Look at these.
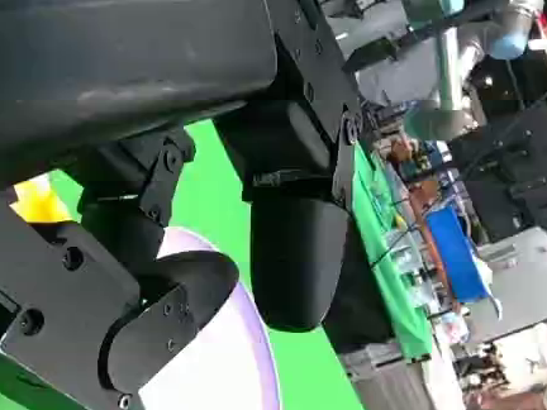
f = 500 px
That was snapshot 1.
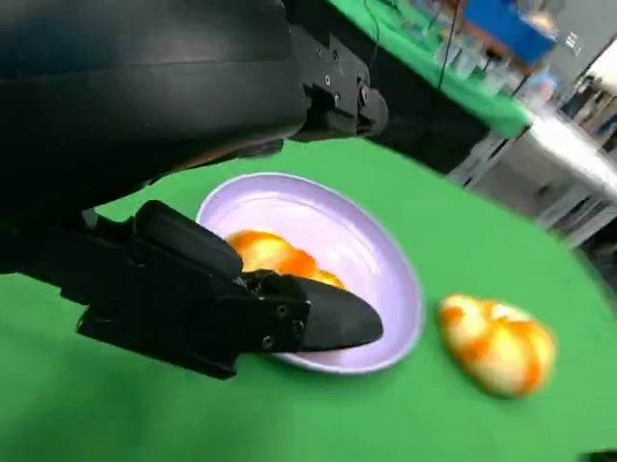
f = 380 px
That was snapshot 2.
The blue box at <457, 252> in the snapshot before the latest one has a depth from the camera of 47.9 inches.
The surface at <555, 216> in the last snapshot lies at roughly 52.6 inches from the camera.
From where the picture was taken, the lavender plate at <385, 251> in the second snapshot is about 14.8 inches away.
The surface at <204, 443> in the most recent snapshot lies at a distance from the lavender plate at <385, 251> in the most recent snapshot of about 9.4 inches.
